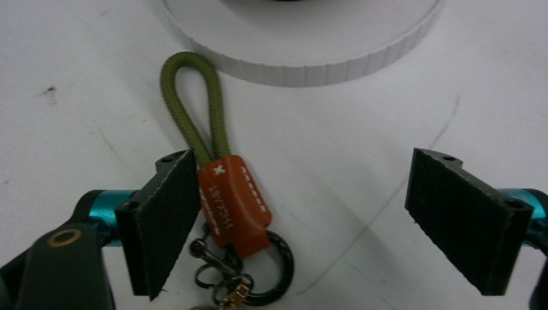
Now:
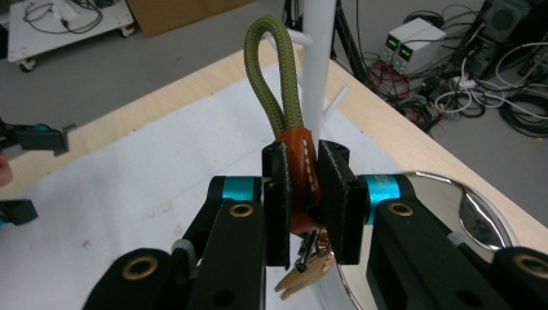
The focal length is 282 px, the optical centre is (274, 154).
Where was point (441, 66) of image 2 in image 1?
out of view
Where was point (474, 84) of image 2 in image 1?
out of view
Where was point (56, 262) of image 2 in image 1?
out of view
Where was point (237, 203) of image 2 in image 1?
on the gripper
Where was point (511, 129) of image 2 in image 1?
out of view
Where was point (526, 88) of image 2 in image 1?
out of view
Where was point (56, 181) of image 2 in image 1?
out of view
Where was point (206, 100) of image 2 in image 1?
out of view
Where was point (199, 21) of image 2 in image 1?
out of view
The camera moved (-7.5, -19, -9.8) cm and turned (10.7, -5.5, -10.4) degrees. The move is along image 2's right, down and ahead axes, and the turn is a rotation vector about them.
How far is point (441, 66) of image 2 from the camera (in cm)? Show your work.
In image 1: out of view, so can't triangulate
Depth ≈ 130.8 cm
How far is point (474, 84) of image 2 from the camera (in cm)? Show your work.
In image 1: out of view, so can't triangulate
Depth ≈ 124.2 cm
